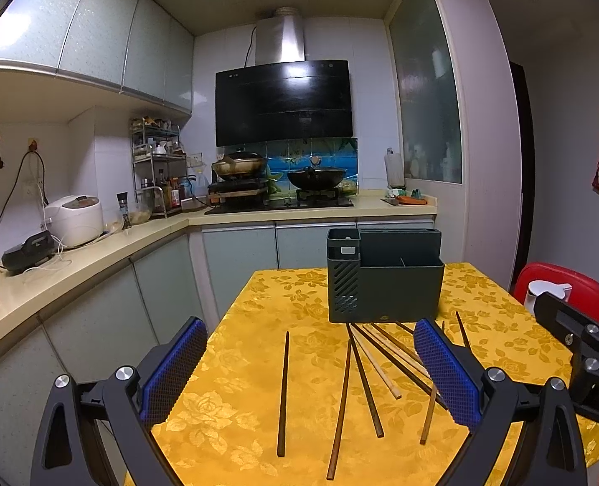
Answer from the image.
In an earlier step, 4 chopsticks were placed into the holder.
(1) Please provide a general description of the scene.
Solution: The scene shows a kitchen with pale cabinets, a corner worktop and cookware near the far wall. In the foreground, a table bears a dark compartmented container and a number of loose sticks. Parts of a gripper with blue pads are visible at the lower edges.
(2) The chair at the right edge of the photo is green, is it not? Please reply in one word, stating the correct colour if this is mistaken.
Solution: Red.
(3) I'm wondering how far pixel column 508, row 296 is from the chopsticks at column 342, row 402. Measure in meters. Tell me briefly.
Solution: I'd say 0.477m.
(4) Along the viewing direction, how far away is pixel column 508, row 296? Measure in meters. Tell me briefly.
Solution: Roughly 0.450m from the viewpoint.
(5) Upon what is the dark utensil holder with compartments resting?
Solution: On the cloth-covered table.
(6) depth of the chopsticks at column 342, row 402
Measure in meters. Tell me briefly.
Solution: Its depth is about 0.277m.
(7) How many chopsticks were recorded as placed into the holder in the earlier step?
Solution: 4 chopsticks.
